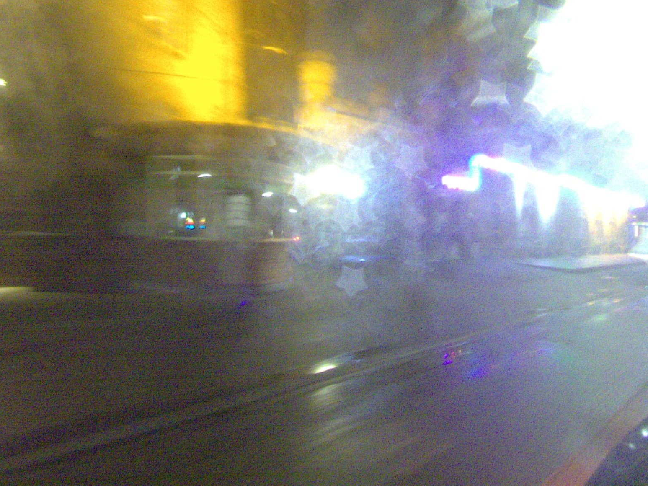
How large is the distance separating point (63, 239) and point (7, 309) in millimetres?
1741

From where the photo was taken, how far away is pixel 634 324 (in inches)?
303

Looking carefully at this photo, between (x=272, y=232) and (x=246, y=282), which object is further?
(x=272, y=232)

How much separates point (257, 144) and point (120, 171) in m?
3.37

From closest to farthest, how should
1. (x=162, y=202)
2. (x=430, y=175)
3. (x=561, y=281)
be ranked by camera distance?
(x=162, y=202) → (x=561, y=281) → (x=430, y=175)

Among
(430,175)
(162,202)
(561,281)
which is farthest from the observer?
(430,175)

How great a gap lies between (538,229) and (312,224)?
17647 mm

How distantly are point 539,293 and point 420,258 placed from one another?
7205mm

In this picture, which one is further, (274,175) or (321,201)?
(321,201)

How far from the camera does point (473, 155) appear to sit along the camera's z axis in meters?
21.2

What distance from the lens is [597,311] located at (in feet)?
29.4

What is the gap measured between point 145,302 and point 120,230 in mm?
2261

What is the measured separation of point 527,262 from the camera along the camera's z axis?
1920 cm

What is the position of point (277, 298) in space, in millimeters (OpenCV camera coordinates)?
(-963, 1115, 8588)

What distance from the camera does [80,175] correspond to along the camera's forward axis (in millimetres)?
8177

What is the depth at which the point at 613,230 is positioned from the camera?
37.1 meters

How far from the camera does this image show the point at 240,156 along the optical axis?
857 centimetres

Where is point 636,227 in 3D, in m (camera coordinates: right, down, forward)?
(29.58, -1.46, 41.37)

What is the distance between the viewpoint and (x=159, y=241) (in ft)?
27.8

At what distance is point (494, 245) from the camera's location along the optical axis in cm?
2133

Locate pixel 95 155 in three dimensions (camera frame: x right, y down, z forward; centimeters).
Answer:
(-485, -179, 850)

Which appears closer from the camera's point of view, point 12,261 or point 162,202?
point 12,261

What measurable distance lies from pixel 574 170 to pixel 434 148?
15.7 m
